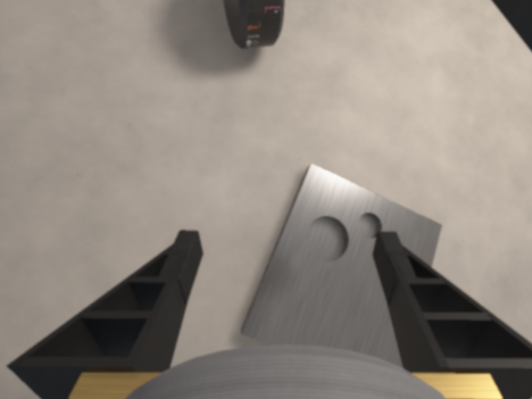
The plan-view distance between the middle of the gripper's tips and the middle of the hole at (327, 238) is 5.8cm.
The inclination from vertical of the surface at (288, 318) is 90 degrees.
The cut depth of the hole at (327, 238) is 1.1cm.
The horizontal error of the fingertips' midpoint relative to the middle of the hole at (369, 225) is 9.8cm.
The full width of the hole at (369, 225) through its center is 2.3cm.
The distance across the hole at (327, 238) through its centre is 3.8cm.
